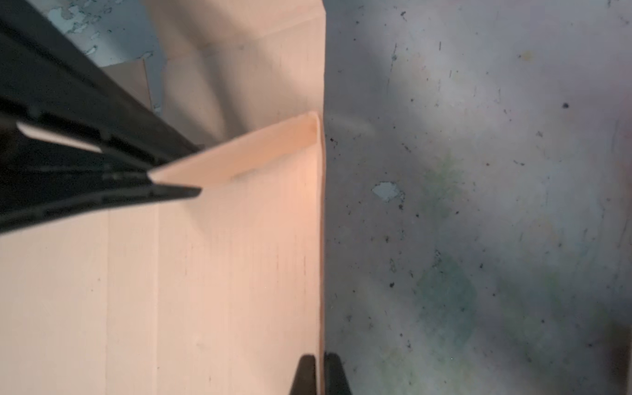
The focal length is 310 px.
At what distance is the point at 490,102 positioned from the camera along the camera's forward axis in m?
0.176

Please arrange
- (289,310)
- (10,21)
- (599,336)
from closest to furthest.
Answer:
(10,21) → (289,310) → (599,336)

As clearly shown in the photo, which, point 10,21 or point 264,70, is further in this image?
point 264,70

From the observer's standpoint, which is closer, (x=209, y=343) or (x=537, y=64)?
(x=209, y=343)

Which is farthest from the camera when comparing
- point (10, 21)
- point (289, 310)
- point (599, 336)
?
point (599, 336)

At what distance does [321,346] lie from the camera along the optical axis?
0.308ft

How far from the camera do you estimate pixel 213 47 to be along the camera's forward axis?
0.136m

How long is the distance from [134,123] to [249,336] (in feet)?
0.280

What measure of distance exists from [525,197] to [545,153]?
0.025 m

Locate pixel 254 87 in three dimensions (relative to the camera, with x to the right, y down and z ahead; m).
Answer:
(-0.024, -0.041, 0.125)

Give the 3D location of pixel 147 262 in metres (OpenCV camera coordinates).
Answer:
(-0.081, 0.029, 0.151)

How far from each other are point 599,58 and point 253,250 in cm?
20.8

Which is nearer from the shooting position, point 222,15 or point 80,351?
point 222,15

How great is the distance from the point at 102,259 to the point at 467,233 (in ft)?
0.631

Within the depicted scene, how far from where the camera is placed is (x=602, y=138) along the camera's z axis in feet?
0.547

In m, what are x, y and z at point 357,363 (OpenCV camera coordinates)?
(0.022, 0.083, 0.168)

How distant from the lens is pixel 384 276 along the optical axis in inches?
6.77

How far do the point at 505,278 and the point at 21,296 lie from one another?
26.7cm

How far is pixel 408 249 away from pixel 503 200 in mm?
56

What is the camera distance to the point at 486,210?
0.557 ft

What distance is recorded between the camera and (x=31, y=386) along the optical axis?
0.566 feet

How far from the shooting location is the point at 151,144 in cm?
9.2

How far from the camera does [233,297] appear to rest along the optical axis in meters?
0.130
